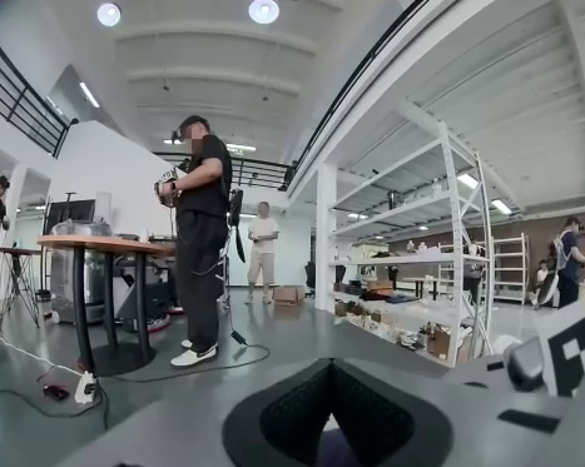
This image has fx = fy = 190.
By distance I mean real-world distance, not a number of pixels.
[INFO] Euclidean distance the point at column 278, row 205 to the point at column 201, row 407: 16.0 ft.
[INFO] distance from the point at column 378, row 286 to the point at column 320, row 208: 5.0 ft.
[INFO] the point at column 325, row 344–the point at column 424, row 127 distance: 8.8 ft.
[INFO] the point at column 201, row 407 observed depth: 2.0 ft.
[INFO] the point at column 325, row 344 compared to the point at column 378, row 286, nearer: The point at column 325, row 344.
